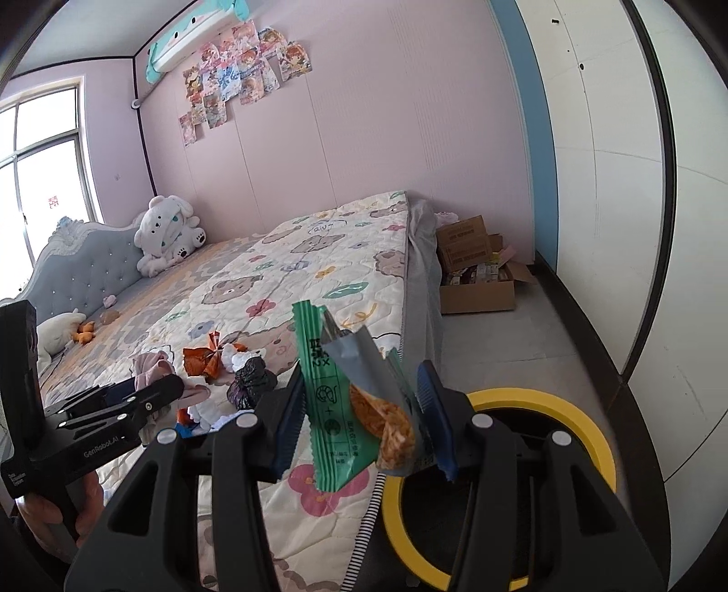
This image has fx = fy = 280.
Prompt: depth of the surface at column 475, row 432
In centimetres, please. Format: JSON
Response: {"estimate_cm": 6.9}

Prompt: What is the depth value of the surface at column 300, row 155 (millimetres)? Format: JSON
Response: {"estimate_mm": 1598}

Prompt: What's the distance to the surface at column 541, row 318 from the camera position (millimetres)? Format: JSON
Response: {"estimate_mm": 1222}

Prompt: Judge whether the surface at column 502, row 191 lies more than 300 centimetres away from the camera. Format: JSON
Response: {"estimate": false}

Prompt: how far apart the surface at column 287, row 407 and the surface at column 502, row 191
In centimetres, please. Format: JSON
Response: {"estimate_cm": 169.4}

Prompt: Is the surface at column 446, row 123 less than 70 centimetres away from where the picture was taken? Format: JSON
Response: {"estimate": false}

